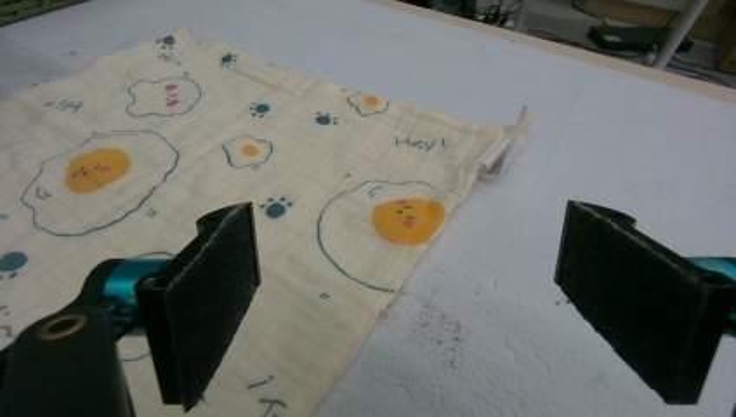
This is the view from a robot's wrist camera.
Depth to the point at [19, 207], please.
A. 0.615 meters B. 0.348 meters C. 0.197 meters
C
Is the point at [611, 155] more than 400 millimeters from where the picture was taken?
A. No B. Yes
A
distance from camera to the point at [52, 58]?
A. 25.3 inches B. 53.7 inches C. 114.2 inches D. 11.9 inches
D
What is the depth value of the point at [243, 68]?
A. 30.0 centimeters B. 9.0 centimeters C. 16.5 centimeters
A
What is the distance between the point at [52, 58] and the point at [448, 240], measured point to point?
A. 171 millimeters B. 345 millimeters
B
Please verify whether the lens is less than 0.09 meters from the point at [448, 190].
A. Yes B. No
B
